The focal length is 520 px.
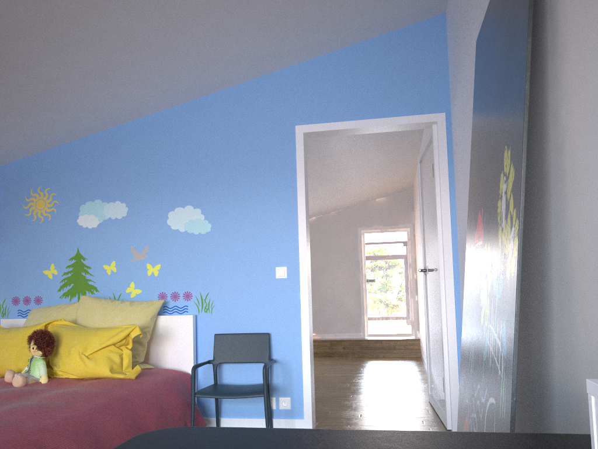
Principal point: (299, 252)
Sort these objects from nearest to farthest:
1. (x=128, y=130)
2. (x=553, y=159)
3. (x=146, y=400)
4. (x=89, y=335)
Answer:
(x=553, y=159), (x=146, y=400), (x=89, y=335), (x=128, y=130)

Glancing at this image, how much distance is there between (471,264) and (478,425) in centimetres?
62

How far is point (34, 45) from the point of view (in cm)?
275

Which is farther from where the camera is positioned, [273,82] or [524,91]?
[273,82]

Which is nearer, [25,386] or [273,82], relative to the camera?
[25,386]

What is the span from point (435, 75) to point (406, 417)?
8.02ft

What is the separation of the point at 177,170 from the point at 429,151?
1879 millimetres

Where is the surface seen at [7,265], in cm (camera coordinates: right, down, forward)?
(-228, 10, 404)

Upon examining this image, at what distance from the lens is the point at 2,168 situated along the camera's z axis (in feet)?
13.5

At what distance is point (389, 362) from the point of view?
852cm

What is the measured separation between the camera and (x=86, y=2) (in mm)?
2530

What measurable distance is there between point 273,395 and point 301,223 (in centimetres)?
121

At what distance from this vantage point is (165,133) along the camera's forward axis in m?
3.87

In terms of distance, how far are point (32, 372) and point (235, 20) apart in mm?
2362

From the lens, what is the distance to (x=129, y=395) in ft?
9.29

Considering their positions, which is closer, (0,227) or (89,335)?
(89,335)

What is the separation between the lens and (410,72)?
357 centimetres

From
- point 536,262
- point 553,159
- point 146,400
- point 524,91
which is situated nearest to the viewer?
point 524,91

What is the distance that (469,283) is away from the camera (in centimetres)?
203

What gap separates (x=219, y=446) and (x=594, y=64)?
1035 millimetres

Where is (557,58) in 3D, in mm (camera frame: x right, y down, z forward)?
(645, -486, 1290)

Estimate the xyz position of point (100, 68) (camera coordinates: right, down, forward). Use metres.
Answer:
(-1.20, -1.11, 3.13)

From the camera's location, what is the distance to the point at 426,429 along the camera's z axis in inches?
137
